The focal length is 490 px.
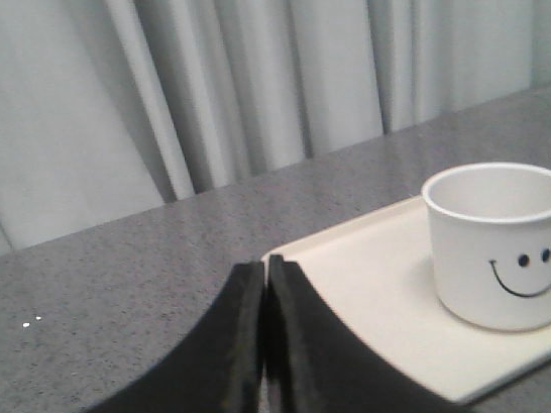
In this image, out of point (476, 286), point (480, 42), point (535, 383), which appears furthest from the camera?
point (480, 42)

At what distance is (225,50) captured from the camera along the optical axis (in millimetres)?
656

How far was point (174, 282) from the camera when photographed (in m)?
0.479

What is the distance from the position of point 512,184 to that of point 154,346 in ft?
0.983

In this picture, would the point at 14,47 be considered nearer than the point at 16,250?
Yes

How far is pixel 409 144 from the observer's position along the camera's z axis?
69.6 centimetres

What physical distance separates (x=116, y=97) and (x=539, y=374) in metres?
0.514

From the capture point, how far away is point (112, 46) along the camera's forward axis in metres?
0.585

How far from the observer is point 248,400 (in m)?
0.075

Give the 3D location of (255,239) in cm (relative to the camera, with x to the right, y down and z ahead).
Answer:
(-2.1, 3.5, 52.7)

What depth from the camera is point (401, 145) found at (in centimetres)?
69.7

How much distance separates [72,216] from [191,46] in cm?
26.0

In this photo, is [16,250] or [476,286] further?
[16,250]

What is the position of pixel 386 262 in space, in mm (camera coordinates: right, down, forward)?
(97, 49, 442)

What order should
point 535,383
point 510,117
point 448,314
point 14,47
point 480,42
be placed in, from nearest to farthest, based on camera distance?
point 535,383 → point 448,314 → point 14,47 → point 510,117 → point 480,42

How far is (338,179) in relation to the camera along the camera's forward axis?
24.94 inches

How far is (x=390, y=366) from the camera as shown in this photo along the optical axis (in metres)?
0.075

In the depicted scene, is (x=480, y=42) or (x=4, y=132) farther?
(x=480, y=42)

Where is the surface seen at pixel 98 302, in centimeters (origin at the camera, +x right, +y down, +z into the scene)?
(-16.7, 9.0, 47.1)

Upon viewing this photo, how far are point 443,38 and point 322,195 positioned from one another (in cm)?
35.5

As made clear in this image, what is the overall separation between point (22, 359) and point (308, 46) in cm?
51.9

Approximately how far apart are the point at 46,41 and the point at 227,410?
0.570 m

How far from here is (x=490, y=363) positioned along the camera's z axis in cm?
32.2
